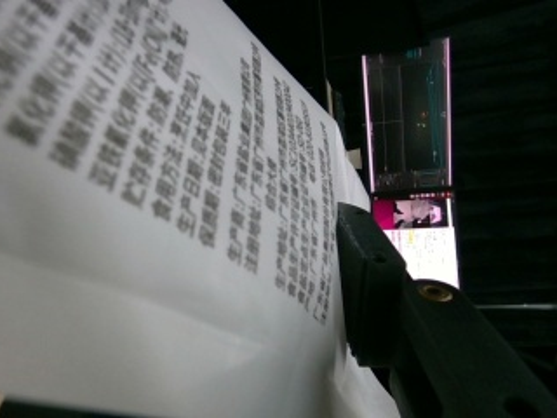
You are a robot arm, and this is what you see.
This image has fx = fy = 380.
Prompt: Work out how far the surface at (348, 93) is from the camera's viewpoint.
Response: ~383 cm

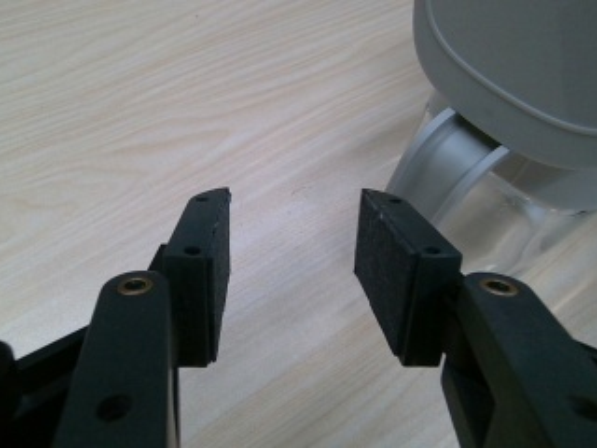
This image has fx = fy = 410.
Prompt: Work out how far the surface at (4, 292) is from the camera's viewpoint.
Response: ~17 cm

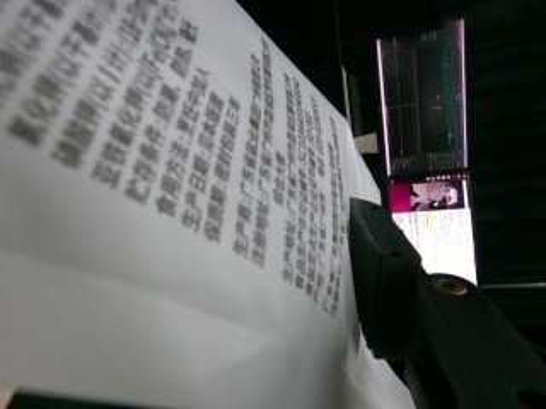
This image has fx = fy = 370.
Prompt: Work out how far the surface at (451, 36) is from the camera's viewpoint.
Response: ~344 cm

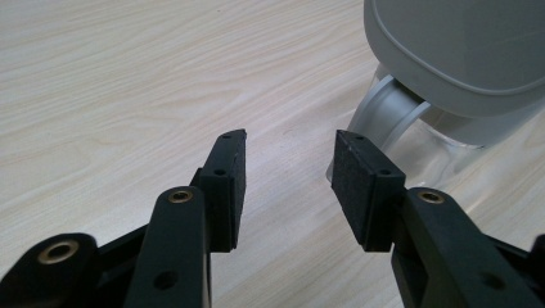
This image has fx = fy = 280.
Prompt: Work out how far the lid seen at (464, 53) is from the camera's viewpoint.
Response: ~10 cm

